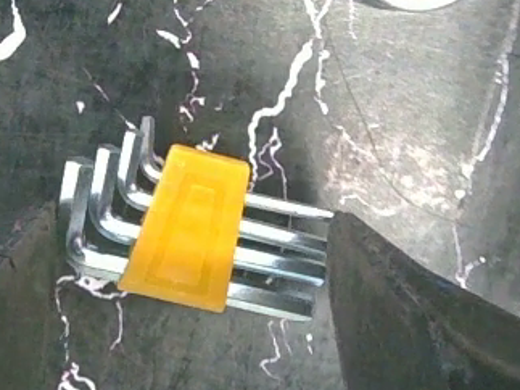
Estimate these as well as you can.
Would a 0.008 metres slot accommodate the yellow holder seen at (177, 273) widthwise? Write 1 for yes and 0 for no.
0
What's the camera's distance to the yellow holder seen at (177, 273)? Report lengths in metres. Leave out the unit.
0.135
